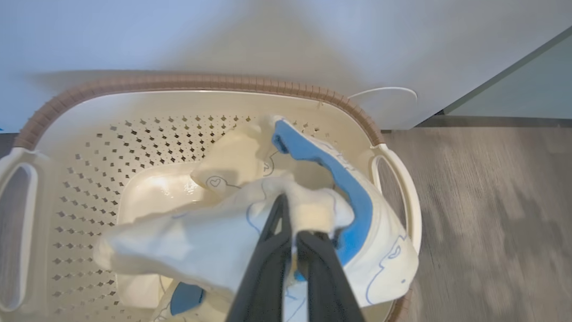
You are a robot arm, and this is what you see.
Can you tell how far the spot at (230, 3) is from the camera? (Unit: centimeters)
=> Around 16.0 centimeters.
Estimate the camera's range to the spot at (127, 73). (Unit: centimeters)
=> Around 21.5 centimeters.
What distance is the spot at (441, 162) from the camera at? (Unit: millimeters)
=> Around 440 millimeters.
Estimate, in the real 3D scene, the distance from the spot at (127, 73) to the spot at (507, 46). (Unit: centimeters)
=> Around 33.2 centimeters.
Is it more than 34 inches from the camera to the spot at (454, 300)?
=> No.
